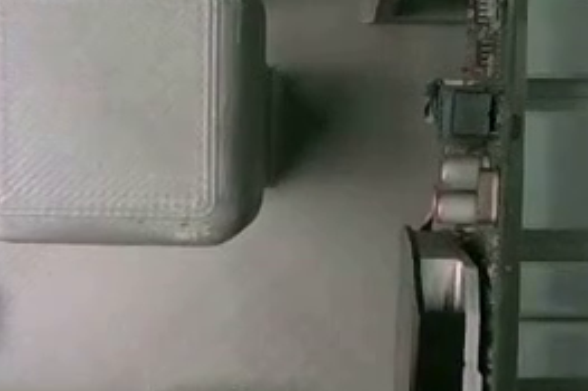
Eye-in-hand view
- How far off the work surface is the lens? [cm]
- 22.7 cm.
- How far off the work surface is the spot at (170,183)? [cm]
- 14.1 cm.
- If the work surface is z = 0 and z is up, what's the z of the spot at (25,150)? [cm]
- 14.1 cm.
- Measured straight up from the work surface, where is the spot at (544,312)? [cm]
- 0.0 cm.
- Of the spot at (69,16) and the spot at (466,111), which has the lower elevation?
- The spot at (466,111).
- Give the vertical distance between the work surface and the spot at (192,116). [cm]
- 14.1 cm.
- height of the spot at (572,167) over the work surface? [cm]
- 0.0 cm.
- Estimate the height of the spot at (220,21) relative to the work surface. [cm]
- 14.1 cm.
